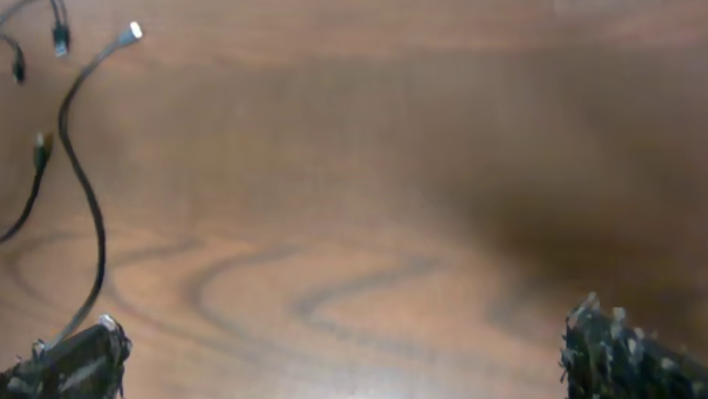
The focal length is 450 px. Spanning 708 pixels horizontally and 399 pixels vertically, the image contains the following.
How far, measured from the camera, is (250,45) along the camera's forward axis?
435 mm

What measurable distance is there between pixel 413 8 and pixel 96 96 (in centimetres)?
33.9

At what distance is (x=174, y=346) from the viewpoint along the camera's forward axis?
0.341m

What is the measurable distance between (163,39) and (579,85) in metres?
0.404

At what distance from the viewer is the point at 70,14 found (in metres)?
0.521

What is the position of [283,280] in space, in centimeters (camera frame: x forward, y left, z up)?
(34.0, 5.4, -6.2)

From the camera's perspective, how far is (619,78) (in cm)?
33.7

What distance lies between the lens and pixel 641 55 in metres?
0.339

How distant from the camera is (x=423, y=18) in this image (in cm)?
39.8

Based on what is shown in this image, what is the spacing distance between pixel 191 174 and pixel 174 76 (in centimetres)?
12.0

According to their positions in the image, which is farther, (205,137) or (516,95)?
(205,137)

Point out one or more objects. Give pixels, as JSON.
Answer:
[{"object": "cables", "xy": [95, 209]}]

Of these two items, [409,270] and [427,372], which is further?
[409,270]

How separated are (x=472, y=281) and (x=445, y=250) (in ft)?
0.094

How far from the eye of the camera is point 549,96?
0.344m

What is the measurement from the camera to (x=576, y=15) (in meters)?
0.364

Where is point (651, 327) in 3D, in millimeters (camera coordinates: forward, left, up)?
(276, -180, -77)

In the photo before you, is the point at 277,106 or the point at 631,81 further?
the point at 277,106
